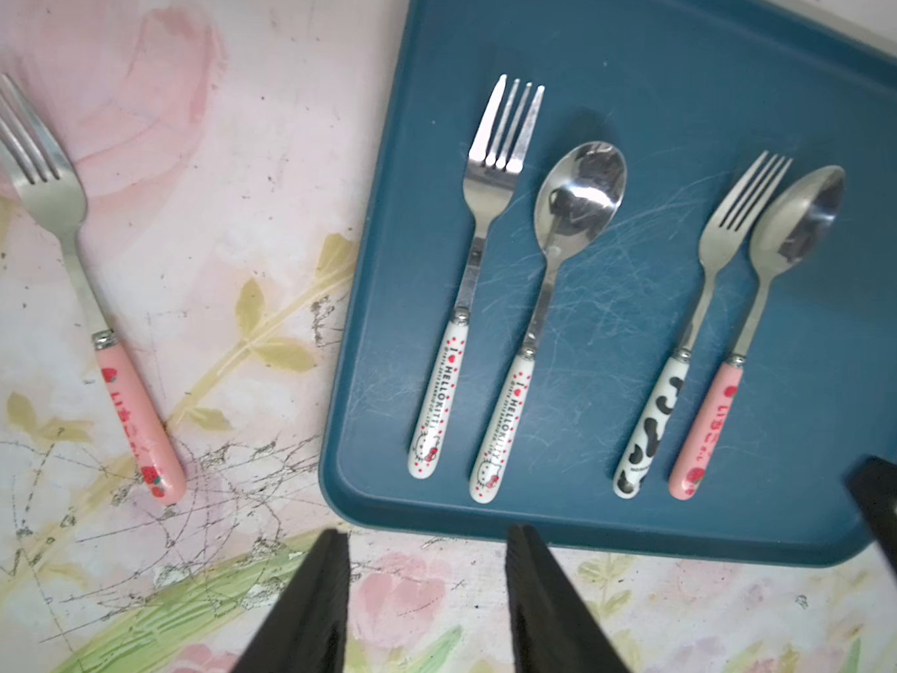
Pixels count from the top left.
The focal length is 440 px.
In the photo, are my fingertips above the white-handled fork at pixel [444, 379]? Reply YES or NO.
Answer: NO.
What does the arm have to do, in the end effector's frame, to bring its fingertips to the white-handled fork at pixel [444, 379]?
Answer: You'd move 7 millimeters right, 37 millimeters down and 111 millimeters forward.
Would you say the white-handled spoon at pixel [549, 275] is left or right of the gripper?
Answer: Going by the photo, right.
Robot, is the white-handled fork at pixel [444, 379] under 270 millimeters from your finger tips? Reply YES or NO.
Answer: YES
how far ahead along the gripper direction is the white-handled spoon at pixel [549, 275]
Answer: 130 millimeters forward.
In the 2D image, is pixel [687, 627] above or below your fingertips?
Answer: In the 2D image, pixel [687, 627] is below the fingertips.
